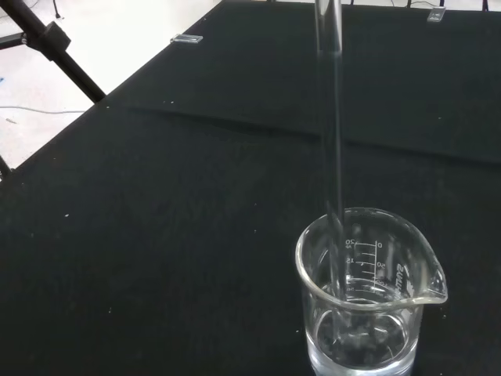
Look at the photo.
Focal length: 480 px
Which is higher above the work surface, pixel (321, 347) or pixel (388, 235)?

Pixel (388, 235)

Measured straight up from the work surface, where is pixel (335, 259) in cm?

6.6 cm

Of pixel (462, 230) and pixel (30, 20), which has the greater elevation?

Pixel (30, 20)

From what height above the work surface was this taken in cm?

29.0 cm

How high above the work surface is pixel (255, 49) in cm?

0.0 cm

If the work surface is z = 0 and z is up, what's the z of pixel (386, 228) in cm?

9.0 cm

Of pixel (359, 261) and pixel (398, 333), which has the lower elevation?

Pixel (398, 333)

